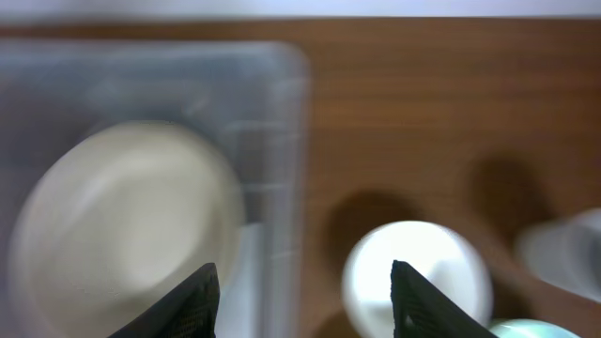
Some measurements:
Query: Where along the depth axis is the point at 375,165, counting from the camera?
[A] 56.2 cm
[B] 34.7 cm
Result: [B] 34.7 cm
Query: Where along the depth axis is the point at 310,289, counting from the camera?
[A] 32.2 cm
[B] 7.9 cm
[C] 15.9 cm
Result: [A] 32.2 cm
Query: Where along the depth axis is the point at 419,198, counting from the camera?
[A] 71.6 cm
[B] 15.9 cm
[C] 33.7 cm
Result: [C] 33.7 cm
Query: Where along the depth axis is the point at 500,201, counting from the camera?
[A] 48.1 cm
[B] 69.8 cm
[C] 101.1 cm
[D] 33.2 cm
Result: [D] 33.2 cm
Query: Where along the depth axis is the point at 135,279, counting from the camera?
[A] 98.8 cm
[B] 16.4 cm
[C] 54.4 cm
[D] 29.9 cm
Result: [D] 29.9 cm
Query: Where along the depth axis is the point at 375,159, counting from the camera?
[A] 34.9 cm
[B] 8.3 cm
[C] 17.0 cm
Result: [A] 34.9 cm
